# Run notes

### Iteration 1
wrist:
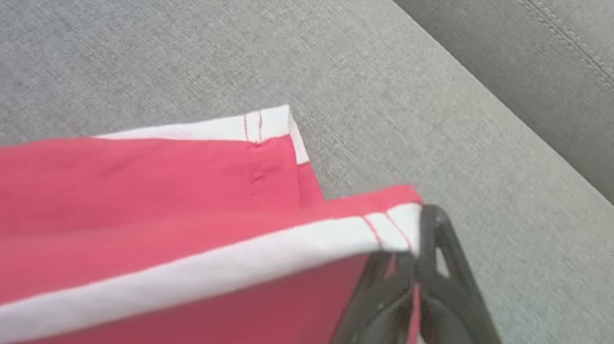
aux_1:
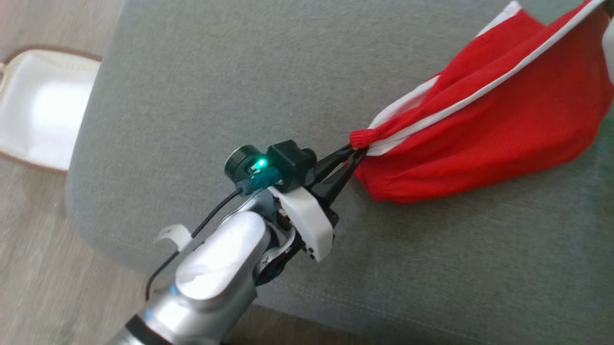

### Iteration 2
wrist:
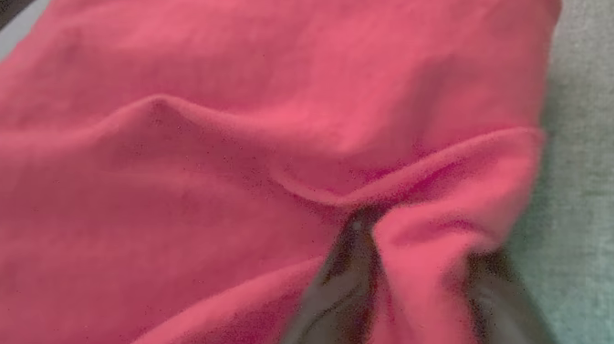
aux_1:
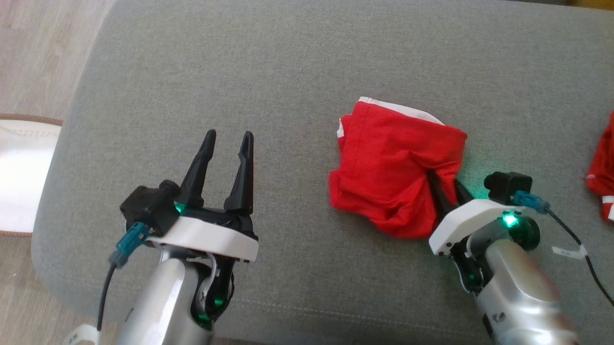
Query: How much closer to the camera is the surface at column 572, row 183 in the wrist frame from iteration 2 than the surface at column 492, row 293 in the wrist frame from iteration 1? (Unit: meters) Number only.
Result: 0.112
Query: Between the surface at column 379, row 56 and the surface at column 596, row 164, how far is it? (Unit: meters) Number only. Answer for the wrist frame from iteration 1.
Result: 0.240
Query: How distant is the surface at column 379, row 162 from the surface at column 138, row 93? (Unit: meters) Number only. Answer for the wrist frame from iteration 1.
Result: 0.104
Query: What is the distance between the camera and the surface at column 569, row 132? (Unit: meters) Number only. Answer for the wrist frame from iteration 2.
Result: 0.083
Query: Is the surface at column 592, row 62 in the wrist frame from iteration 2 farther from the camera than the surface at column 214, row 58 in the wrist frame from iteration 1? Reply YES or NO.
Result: NO
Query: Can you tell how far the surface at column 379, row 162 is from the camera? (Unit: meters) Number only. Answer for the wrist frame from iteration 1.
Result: 0.209
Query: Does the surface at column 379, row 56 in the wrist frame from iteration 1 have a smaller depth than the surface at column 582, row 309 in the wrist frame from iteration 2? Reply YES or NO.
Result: NO
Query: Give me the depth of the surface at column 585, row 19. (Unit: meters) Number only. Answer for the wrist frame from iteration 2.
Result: 0.095
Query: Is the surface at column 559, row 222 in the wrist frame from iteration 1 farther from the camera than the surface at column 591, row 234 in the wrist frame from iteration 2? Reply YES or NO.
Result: YES
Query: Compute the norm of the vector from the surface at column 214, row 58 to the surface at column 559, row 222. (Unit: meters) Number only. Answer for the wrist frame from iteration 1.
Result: 0.190
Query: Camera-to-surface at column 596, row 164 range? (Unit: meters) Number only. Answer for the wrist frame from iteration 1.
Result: 0.344
